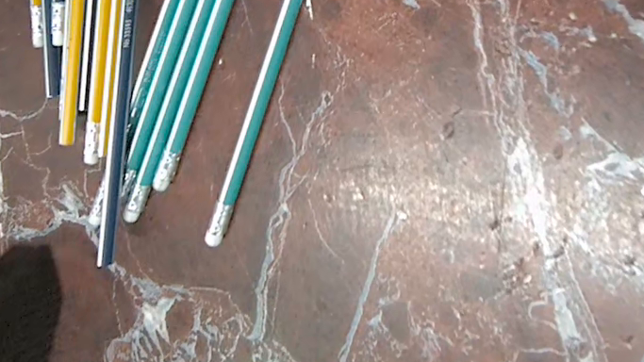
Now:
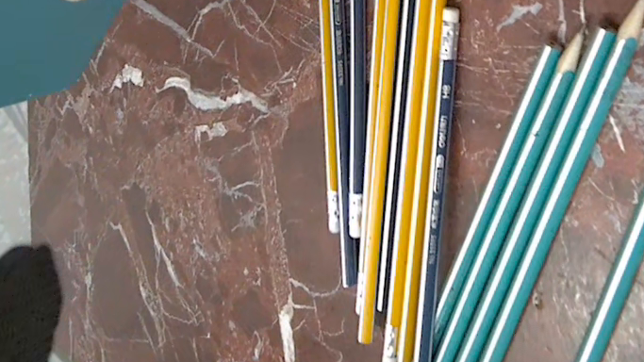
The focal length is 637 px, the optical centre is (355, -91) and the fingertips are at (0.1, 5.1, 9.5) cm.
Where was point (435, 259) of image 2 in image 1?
[130, 43]
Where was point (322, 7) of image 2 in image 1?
out of view
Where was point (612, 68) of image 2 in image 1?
out of view
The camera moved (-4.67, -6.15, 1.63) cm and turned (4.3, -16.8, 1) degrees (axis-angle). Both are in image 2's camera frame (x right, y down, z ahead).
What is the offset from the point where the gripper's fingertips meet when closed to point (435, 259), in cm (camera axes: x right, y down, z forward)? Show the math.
In image 1: (130, 43)
Lens distortion: small, but non-square pixels can throw off triangulation
Depth ≈ 26.8 cm
Right of the camera ≈ 3.4 cm
Down from the camera ≈ 13.7 cm
Offset = (right, down, depth) - fingertips = (3.4, 13.7, 26.8) - (0.1, 5.1, 9.5) = (3.3, 8.6, 17.3) cm
Between the fingers? no
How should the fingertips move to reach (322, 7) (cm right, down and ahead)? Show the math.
In image 1: out of view, so can't triangulate
Depth ≈ 32.2 cm
Right of the camera ≈ -1.7 cm
Down from the camera ≈ 4.6 cm
Offset = (right, down, depth) - fingertips = (-1.7, 4.6, 32.2) - (0.1, 5.1, 9.5) = (-1.8, -0.5, 22.7) cm
Between the fingers? no
